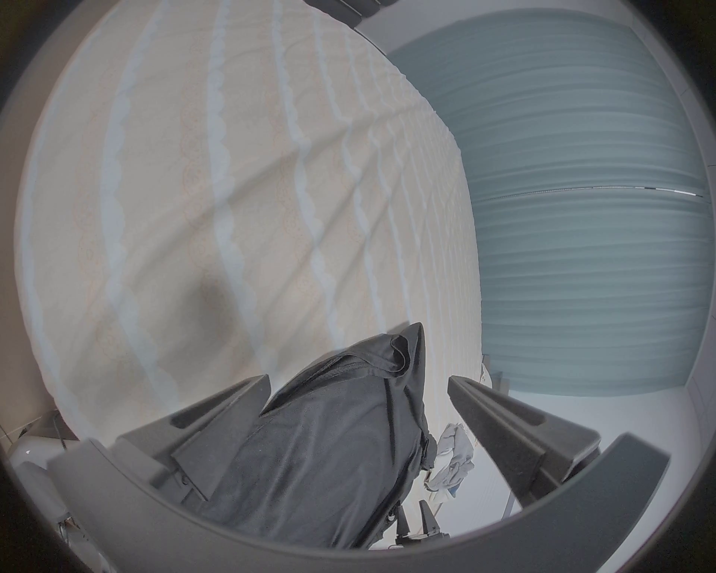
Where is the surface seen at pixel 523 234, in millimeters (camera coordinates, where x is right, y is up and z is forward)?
(1166, 363, 1073)

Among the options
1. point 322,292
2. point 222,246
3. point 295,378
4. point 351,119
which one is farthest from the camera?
point 351,119

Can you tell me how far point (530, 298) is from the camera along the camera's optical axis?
3.769 ft

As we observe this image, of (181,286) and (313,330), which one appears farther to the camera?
(313,330)

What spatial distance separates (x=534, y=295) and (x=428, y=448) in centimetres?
140.3

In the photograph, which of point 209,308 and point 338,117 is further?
point 338,117

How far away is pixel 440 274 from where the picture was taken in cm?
43.6

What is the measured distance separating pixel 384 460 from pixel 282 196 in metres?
0.404

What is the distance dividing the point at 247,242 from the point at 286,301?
0.183 ft

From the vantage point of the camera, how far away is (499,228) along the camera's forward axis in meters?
1.172

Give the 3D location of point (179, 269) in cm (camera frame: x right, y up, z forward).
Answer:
(-11.1, 1.0, 9.3)

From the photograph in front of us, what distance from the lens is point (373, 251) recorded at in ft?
0.792

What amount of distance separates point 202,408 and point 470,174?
1671mm

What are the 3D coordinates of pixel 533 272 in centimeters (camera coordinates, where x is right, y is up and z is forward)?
(126.9, 9.8, 109.0)

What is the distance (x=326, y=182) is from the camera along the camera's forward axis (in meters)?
0.184

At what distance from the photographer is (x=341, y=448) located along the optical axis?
18.5 cm

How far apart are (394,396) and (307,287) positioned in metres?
0.213

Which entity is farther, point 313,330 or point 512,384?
point 512,384

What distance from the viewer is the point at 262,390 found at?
3.34 inches

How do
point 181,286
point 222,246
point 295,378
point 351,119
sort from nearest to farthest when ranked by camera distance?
point 181,286 < point 222,246 < point 295,378 < point 351,119

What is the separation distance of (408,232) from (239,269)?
0.875ft

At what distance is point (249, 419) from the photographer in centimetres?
6.9

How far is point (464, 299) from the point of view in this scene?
2.177 feet
